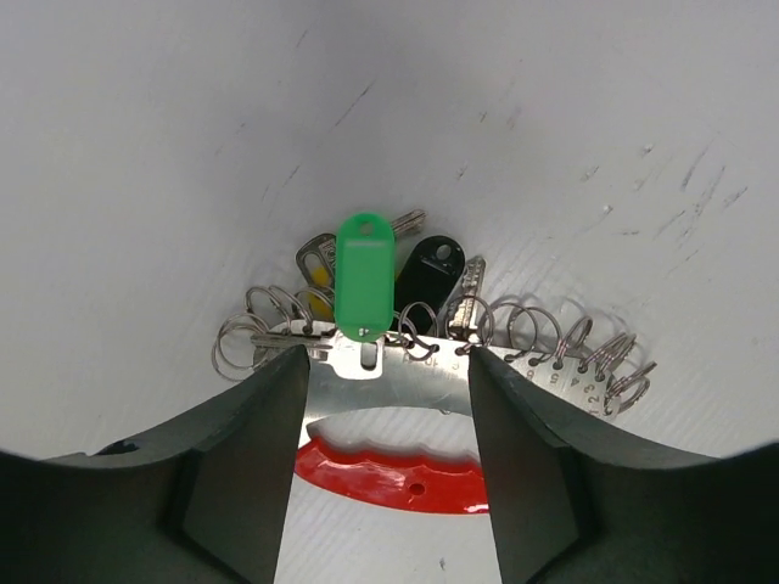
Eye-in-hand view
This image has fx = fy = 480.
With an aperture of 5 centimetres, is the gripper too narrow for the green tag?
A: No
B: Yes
A

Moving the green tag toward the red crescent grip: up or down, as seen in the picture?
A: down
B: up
A

